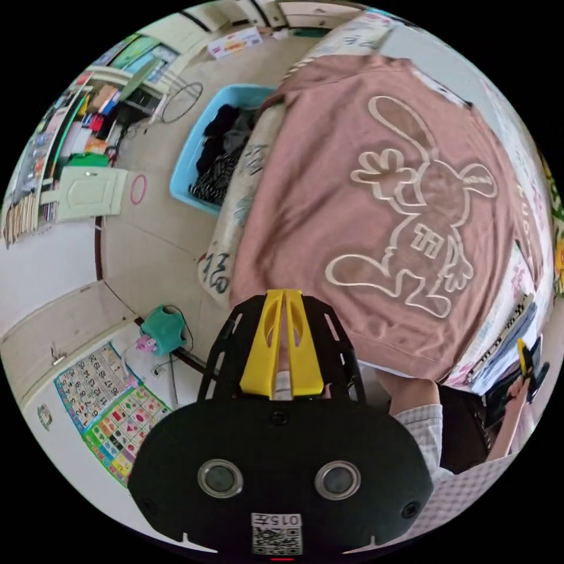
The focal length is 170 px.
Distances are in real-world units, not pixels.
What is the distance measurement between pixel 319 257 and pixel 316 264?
0.013 meters

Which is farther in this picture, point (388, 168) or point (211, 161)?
point (211, 161)

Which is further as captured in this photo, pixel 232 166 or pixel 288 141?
pixel 232 166

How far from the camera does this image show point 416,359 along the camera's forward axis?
27.4 centimetres

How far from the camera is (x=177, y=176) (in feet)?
1.617

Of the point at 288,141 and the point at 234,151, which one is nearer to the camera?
the point at 288,141

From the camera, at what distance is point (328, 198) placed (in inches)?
8.81

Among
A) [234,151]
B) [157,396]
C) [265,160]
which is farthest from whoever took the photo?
[157,396]

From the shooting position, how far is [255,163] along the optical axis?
25.0 cm

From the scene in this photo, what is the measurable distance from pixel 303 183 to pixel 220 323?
3.193ft

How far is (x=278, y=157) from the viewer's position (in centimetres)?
22.5

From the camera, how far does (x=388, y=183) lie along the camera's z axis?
19.5cm

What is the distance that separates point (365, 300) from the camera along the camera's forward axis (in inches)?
10.40

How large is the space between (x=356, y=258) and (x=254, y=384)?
242 millimetres

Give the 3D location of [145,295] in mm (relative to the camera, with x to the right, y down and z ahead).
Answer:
(-1151, 59, 1082)

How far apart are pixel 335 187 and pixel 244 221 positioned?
0.165 meters

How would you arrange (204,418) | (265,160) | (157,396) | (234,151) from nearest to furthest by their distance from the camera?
(204,418)
(265,160)
(234,151)
(157,396)

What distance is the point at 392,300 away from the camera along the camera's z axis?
0.252m

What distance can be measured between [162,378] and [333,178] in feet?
4.624

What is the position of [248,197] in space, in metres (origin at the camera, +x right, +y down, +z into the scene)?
(-0.063, -0.164, 0.267)

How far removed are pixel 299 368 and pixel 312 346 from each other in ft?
0.044

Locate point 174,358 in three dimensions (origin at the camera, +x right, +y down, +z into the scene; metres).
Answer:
(-0.839, 0.537, 1.036)

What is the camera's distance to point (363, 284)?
256mm
